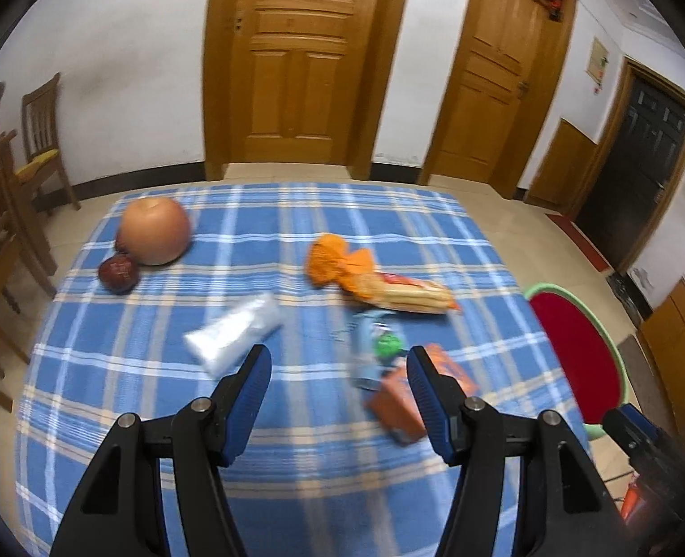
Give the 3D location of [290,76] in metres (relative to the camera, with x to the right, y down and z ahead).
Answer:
(-0.296, -1.150, 1.244)

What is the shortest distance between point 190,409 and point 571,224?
312.2cm

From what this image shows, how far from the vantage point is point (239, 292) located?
22.8 cm

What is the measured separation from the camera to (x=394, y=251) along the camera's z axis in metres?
0.294

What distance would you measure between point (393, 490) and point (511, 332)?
0.191m

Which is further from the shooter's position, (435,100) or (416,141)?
(416,141)

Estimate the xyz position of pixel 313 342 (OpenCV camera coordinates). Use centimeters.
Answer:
(-2.2, 4.9, 20.6)

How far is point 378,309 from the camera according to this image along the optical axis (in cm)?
21.8

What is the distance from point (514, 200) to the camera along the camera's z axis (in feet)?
6.486

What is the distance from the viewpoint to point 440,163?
184.4 cm

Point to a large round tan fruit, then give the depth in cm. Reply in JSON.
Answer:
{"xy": [155, 236], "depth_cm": 20.3}

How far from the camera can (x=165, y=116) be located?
103.6 centimetres

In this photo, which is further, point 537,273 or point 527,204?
point 527,204

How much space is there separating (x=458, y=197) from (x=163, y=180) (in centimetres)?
189.4

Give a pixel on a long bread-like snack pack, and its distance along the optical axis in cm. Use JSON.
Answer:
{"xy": [411, 292], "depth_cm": 21.4}

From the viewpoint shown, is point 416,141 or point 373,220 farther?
point 416,141

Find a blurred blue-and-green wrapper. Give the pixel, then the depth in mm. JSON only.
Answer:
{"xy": [376, 346], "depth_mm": 195}

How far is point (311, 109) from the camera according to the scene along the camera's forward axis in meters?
1.422

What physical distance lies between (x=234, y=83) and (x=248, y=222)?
57.87 inches

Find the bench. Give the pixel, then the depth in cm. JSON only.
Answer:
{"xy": [301, 458], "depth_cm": 14.5}

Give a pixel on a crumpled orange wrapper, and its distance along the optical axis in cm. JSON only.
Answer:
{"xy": [337, 263], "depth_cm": 24.7}

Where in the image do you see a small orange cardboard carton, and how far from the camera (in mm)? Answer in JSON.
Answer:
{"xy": [402, 404], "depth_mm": 141}

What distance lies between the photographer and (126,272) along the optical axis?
19.3 cm
